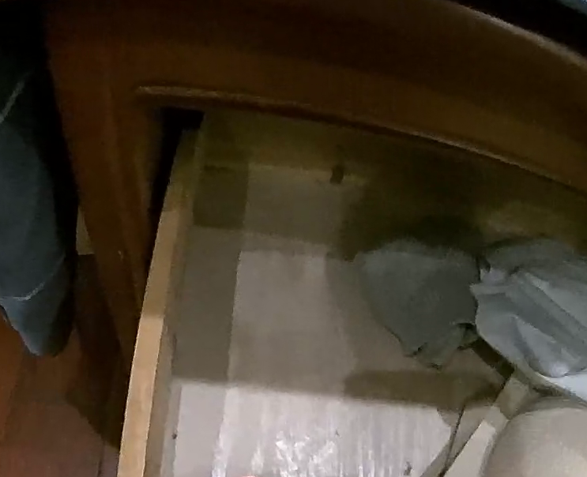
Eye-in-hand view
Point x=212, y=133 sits 0.318 m from the camera.
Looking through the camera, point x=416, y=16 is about 0.114 m away.
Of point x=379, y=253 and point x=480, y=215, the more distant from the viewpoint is point x=480, y=215.
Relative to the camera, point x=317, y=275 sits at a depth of 0.307 m.
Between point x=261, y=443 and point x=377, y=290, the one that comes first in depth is point x=261, y=443.
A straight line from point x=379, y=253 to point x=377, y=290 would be 0.022 m long.
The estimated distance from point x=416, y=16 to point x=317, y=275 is 0.210 m.
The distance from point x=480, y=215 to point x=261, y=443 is 0.243 m.
